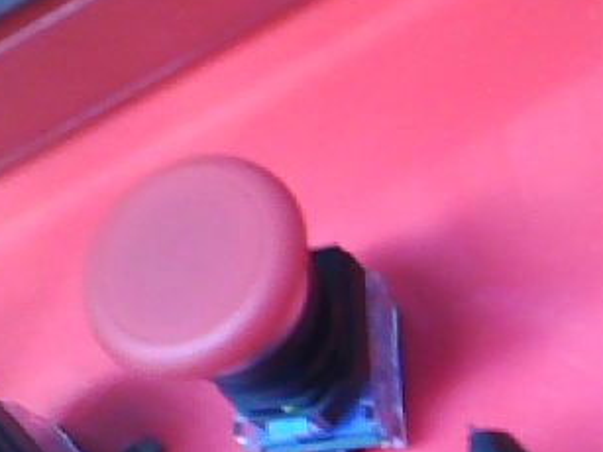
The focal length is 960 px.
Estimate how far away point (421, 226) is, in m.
0.227
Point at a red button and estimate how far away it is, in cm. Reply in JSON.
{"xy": [197, 272], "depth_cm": 14.9}
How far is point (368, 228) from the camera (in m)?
0.231
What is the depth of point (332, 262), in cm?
18.3
